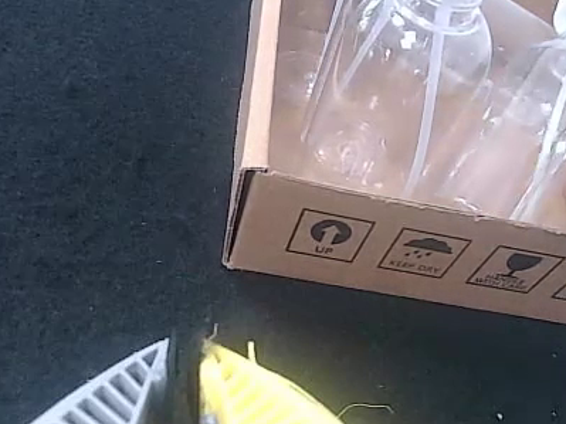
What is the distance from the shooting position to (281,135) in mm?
270

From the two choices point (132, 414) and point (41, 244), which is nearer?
point (132, 414)

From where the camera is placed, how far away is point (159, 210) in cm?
23.5

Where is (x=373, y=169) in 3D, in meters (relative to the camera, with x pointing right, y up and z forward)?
(0.037, 0.017, 0.268)

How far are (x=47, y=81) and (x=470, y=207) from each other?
17.8cm

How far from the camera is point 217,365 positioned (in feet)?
0.404

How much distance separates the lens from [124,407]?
0.346ft

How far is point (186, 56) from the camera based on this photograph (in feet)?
0.945

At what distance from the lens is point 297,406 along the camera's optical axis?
0.106 m

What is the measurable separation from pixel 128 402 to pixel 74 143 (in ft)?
0.517

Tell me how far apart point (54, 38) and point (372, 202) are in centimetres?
16.5

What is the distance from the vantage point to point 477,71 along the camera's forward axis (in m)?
0.199

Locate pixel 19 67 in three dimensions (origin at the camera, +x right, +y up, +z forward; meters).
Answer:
(-0.108, 0.059, 0.261)

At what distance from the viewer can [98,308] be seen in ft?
0.677

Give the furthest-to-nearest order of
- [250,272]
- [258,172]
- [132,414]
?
1. [250,272]
2. [258,172]
3. [132,414]

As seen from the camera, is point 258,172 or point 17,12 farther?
point 17,12

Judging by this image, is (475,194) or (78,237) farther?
(475,194)

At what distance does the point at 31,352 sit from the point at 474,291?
0.490ft

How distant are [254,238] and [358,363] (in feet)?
0.179

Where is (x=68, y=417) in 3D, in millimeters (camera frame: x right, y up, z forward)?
(-35, -33, 101)

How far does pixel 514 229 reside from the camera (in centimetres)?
20.0

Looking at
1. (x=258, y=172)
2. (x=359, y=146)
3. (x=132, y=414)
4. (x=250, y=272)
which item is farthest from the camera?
(x=359, y=146)
